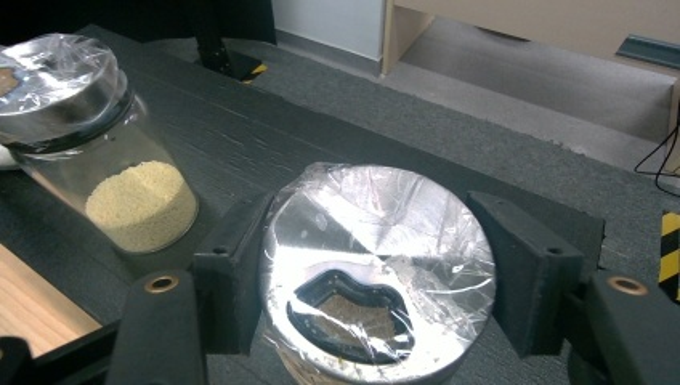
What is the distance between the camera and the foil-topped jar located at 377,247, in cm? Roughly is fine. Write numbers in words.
Eight centimetres.
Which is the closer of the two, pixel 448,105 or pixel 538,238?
Pixel 538,238.
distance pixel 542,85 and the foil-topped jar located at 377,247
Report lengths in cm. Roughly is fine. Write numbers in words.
One hundred ninety-one centimetres.
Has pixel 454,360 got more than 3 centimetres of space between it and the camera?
Yes.
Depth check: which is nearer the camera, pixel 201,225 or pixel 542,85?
Pixel 201,225.
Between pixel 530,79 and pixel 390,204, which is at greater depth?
Pixel 530,79.
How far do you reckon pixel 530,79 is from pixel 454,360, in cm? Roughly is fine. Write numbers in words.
One hundred ninety-three centimetres.
